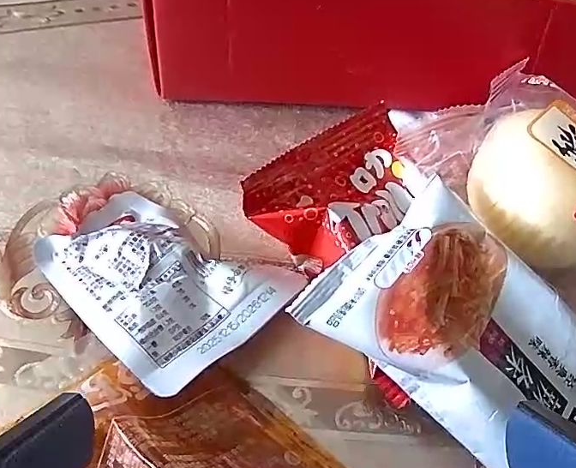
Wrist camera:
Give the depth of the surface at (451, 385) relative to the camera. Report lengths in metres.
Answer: 0.171 m
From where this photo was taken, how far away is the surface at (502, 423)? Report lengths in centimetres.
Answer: 16.5 cm
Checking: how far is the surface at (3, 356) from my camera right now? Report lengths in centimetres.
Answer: 20.3 cm
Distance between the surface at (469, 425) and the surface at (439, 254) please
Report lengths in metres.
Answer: 0.051 m
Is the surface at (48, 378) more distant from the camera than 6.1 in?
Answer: yes
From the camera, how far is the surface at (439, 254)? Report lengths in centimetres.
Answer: 18.5 cm
